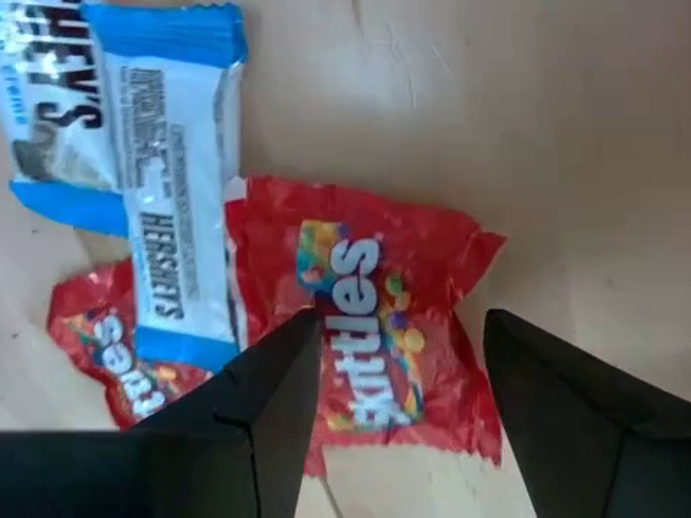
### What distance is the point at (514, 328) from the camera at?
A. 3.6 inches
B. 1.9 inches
A. 3.6 inches

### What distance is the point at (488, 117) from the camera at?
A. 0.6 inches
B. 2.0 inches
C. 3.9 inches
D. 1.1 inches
C. 3.9 inches

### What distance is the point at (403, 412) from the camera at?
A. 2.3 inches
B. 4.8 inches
B. 4.8 inches

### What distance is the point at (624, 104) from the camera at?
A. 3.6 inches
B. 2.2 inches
A. 3.6 inches

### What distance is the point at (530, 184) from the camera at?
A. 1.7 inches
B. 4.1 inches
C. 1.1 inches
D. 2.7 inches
B. 4.1 inches

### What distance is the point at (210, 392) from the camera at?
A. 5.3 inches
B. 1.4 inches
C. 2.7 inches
C. 2.7 inches

